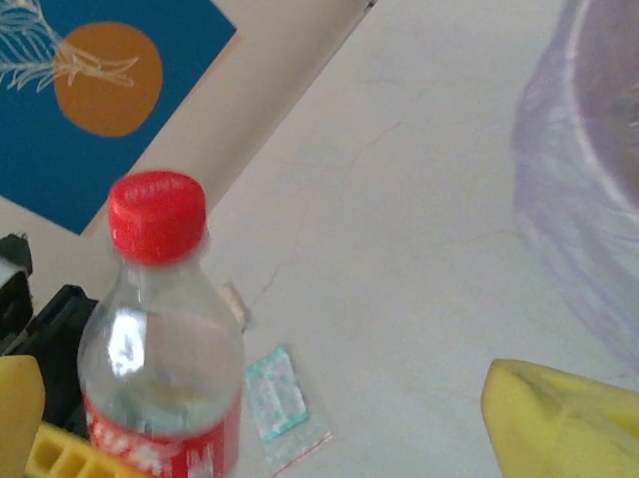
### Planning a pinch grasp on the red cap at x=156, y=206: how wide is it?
28mm

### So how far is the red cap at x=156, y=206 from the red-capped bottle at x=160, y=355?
56mm

